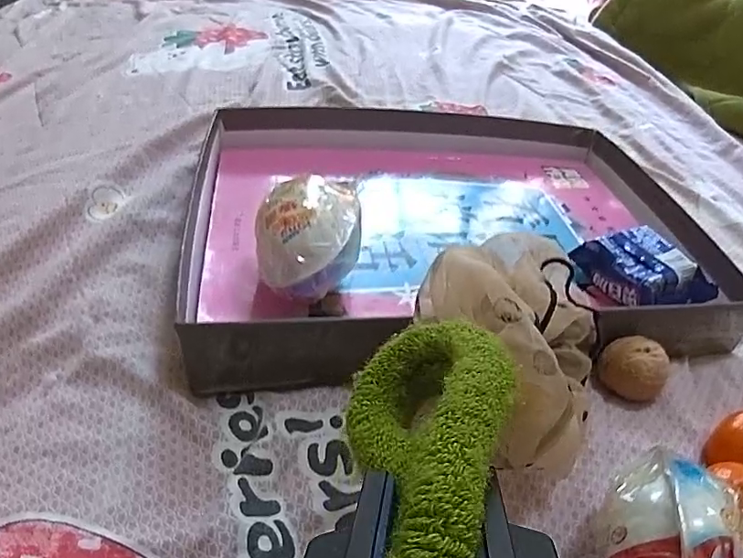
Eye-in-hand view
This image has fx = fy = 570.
### Is the toy egg narrow enough to fit in a gripper that opens to 9 centimeters?
Yes

### Across the image, toward the blue packet, which way does the grey box at <226, 353> need to go? Left or right?
right

### Keeping the toy egg where it is, which way must the blue packet be moved to reach it, right or left?
left

### Picture-wise, is the toy egg up or down from the grey box at <226, 353>?
up

### Direction in the image for moving the blue packet to the grey box at <226, 353>? Answer up or down.
down

